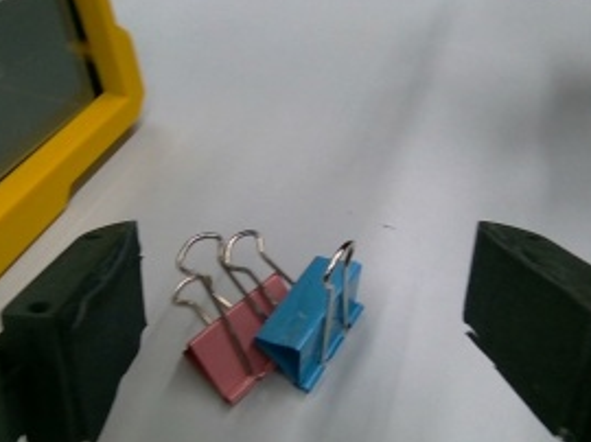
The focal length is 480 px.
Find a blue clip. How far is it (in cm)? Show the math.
Position in the image: (300, 335)
Opposite edges: (281, 367), (351, 261)
Apparent size = √((351 − 281)² + (367 − 261)²) = 127 px
Real size ≈ 4.4 cm
Depth = focal length × real size ÷ apparent size = 480 × 4.4 ÷ 127 = 16.6 cm
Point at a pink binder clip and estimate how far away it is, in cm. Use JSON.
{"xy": [233, 364], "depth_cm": 16.4}
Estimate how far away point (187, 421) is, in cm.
16.2
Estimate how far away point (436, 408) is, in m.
0.163
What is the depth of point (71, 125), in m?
0.230
